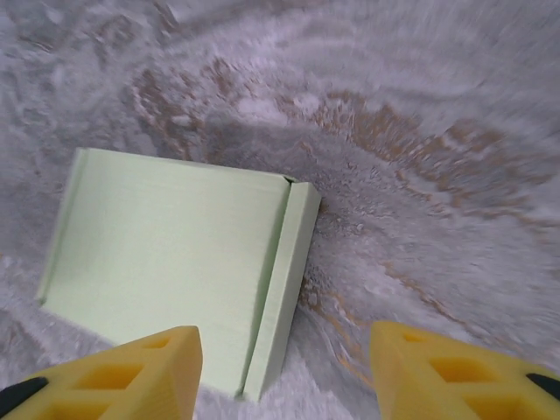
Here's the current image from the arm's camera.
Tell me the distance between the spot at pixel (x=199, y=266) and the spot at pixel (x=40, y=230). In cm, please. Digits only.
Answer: 20.1
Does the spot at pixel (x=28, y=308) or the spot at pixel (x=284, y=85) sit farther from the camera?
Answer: spot at pixel (x=28, y=308)
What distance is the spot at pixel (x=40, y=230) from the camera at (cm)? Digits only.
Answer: 28.5
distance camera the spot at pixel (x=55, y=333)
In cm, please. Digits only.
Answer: 26.0
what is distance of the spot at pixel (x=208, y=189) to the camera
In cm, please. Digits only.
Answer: 17.3
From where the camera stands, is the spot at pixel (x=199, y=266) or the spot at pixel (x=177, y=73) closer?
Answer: spot at pixel (x=199, y=266)
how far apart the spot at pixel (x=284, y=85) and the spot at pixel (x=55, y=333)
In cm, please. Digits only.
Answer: 25.1
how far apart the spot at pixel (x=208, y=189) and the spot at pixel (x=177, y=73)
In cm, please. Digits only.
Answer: 12.6
